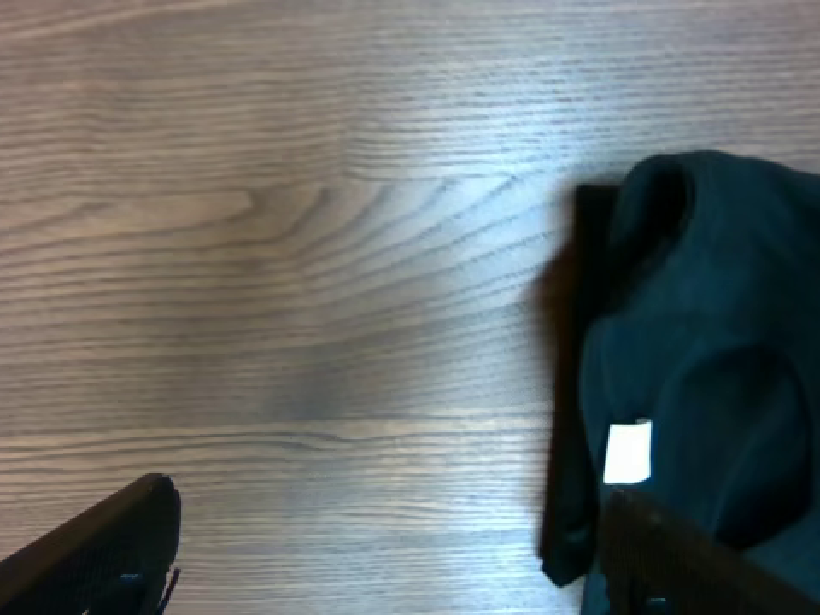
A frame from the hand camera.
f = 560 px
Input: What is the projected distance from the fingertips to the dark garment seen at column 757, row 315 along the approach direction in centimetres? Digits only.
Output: 18.2
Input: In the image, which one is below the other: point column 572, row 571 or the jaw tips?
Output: point column 572, row 571
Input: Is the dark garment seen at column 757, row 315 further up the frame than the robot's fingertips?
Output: yes
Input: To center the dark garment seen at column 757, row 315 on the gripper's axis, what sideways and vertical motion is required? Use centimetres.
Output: 18.8 right; 5.5 down
